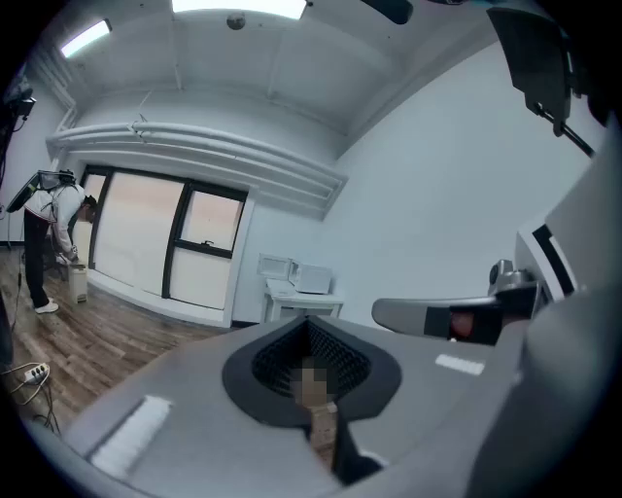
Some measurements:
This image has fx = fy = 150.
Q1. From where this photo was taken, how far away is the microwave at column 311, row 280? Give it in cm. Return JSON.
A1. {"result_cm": 124.1}

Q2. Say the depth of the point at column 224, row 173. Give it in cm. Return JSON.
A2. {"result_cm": 156.6}

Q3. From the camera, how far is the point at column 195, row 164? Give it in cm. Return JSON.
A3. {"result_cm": 142.8}

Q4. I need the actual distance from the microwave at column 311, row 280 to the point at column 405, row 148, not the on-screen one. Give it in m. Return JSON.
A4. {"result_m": 1.287}

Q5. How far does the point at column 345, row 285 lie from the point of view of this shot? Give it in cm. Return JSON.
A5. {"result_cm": 122.4}

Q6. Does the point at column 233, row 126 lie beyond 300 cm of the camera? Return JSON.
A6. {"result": false}

